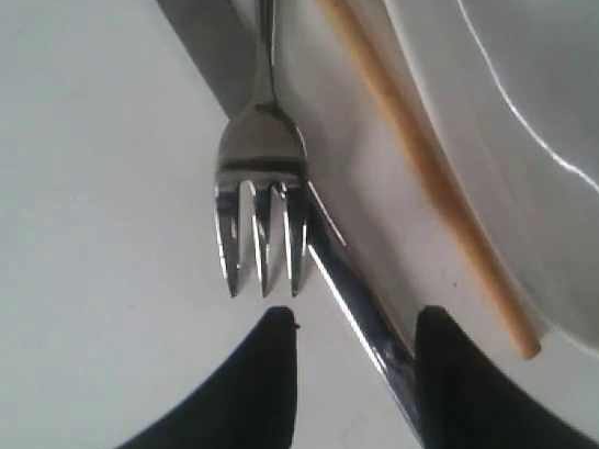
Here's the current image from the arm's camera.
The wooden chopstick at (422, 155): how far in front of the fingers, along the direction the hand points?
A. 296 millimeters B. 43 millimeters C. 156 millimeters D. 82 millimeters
B.
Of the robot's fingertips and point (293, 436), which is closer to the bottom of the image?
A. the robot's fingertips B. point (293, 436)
B.
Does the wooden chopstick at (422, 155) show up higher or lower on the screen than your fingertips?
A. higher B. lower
A.
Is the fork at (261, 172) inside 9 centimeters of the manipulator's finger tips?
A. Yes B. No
A.
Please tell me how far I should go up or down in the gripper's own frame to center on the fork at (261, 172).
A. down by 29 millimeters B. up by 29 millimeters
B.
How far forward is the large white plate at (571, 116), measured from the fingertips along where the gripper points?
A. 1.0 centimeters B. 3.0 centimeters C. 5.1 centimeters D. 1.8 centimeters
C.
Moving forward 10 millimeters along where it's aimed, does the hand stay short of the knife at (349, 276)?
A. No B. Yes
B.
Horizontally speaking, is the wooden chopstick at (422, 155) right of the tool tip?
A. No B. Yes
B.
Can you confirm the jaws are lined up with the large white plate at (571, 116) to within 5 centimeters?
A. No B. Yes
A.
